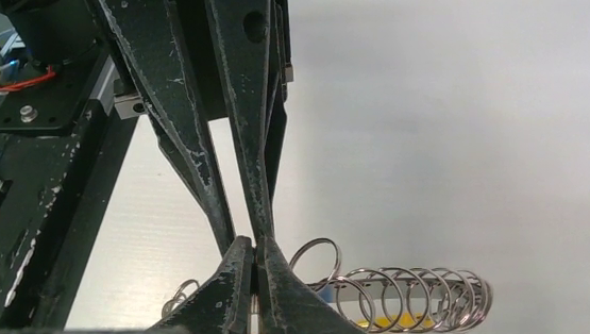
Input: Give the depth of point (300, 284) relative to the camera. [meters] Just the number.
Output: 0.101
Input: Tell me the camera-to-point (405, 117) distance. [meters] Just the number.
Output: 0.344
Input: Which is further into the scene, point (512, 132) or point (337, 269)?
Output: point (512, 132)
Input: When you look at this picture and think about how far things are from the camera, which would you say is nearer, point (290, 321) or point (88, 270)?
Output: point (290, 321)
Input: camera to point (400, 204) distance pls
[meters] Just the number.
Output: 0.296
